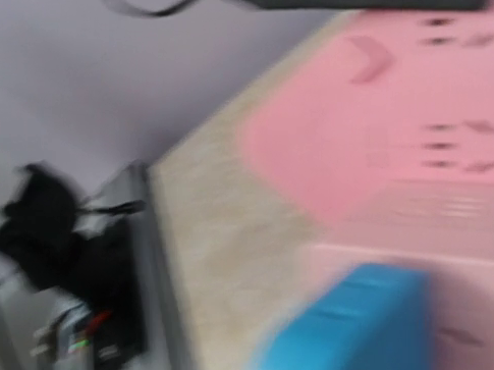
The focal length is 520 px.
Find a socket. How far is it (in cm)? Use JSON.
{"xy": [414, 95], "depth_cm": 16.9}
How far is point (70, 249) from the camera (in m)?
0.455
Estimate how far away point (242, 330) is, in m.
0.387
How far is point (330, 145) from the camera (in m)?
0.193
